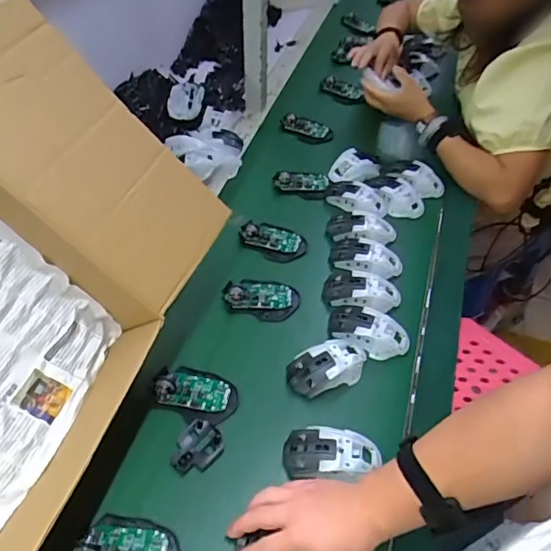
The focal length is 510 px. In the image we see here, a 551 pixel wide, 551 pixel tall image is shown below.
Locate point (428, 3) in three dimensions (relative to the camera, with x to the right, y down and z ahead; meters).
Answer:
(0.319, -0.567, 1.053)

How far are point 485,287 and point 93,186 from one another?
1.098 metres

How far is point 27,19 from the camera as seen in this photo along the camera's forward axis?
522mm

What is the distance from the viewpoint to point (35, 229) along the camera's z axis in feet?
1.732

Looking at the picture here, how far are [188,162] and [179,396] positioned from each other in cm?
45.3

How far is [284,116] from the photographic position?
1.059m

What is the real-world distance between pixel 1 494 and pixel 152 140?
0.414 m

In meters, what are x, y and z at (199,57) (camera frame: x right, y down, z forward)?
(-0.185, -0.531, 1.231)

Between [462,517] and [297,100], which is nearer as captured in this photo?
[462,517]

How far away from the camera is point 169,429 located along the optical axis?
670mm

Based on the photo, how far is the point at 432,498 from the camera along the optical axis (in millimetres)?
452

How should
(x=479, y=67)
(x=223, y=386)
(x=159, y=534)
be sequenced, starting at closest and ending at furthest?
(x=159, y=534)
(x=223, y=386)
(x=479, y=67)

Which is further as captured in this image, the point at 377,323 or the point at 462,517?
the point at 377,323

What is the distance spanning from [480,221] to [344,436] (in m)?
0.690

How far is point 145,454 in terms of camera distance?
26.71 inches

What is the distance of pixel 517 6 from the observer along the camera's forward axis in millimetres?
911

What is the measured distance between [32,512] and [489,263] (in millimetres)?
1114

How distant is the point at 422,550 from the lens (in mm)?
541

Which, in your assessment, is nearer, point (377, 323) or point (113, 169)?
point (113, 169)

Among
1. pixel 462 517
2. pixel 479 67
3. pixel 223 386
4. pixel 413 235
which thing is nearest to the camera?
pixel 462 517

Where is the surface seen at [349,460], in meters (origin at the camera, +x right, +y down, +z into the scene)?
(0.086, 0.215, 0.588)

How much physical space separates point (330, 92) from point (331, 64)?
0.317 feet

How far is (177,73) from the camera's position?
1224 mm
